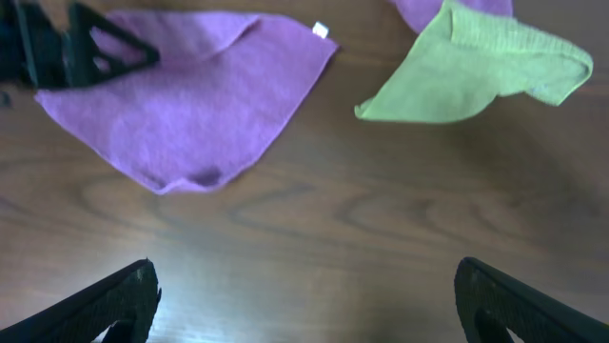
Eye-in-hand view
(1) What horizontal-and-vertical displacement aligns the gripper with the white label at pixel (320,29) (cm)?
Solution: 2.4 cm to the right, 7.2 cm up
(2) What horizontal-and-vertical displacement aligns the gripper with the green cloth at pixel (481,57) (cm)?
Solution: 23.8 cm to the right, 3.8 cm up
(3) how far do I still have to push forward to be even with the green cloth at pixel (481,57)
I need it in cm.
Solution: 36.5 cm
(4) How much more forward travel do the fingers need to be level with the white label at pixel (320,29) (cm)?
Solution: 42.0 cm
